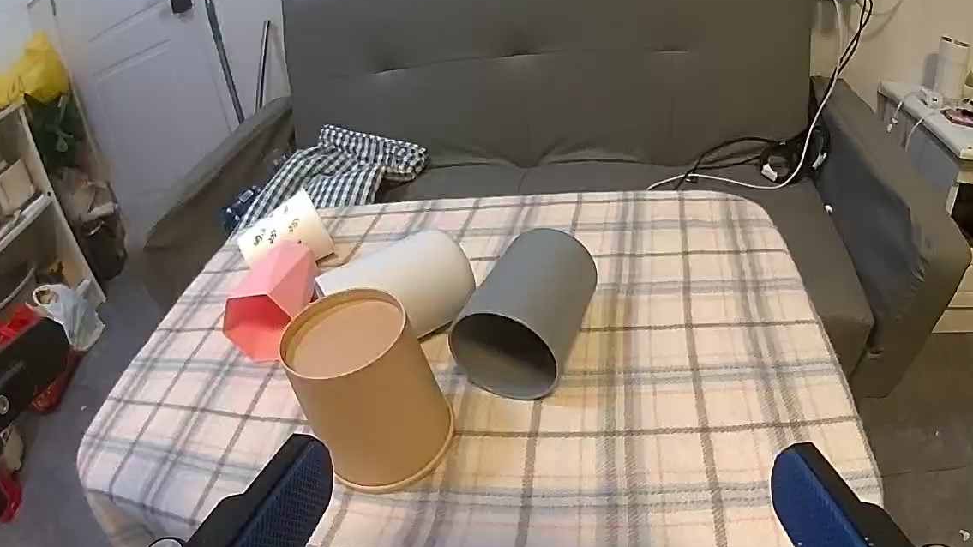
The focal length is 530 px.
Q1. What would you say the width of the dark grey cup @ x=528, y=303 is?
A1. 66 millimetres

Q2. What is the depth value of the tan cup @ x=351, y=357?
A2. 250 millimetres

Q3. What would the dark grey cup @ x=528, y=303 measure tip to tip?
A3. 115 millimetres

